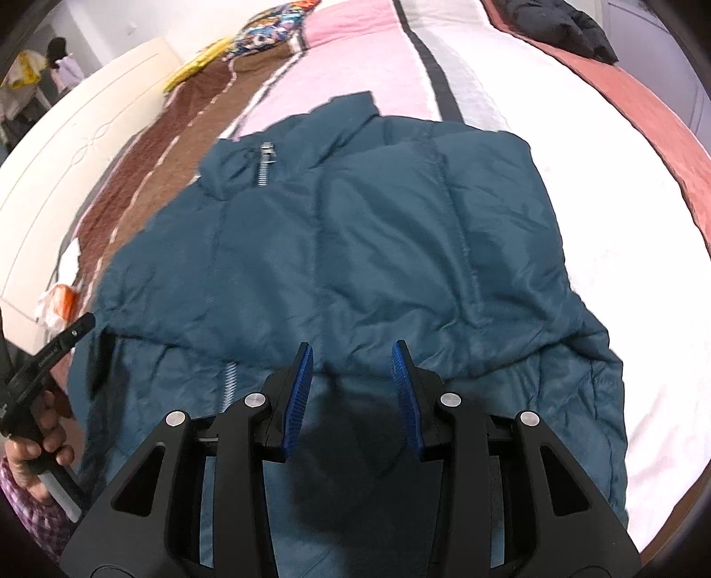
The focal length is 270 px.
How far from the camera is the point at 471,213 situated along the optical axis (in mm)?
169

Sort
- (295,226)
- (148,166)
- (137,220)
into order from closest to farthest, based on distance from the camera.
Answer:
(295,226)
(137,220)
(148,166)

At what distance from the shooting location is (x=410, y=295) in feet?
0.519

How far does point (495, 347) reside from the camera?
132 millimetres

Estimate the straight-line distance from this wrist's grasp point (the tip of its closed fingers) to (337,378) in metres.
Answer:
0.029

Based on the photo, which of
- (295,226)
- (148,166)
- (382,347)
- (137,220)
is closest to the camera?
(382,347)

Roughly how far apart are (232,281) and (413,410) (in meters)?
0.163

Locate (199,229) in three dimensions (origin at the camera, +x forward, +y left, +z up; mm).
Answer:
(233, 151, 55)

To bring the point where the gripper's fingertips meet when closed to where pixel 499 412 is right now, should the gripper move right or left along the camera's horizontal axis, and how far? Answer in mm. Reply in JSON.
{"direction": "right", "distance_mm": 75}

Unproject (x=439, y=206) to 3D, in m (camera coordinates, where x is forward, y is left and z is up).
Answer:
(0.178, -0.059, 0.055)

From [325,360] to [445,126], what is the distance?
0.223 meters

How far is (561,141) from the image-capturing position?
7.90 inches

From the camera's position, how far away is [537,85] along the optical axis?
255 millimetres

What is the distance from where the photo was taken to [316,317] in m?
0.169

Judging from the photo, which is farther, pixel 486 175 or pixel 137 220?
pixel 137 220

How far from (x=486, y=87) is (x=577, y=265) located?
0.289 m

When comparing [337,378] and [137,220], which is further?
[137,220]

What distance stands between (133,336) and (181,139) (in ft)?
2.004

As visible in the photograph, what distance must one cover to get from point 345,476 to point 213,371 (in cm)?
11.9

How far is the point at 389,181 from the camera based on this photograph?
0.192 meters

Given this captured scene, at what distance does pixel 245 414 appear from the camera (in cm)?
7.0

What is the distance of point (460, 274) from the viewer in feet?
0.508

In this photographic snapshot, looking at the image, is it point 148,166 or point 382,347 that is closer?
point 382,347

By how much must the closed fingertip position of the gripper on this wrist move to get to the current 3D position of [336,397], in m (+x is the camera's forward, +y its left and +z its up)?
(0.016, 0.011, -0.027)

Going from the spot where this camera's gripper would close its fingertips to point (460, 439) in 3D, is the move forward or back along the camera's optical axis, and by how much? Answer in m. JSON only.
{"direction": "back", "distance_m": 0.072}

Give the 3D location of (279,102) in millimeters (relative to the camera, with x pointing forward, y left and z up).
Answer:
(415, 139, 345)

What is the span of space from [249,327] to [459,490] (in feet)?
0.533
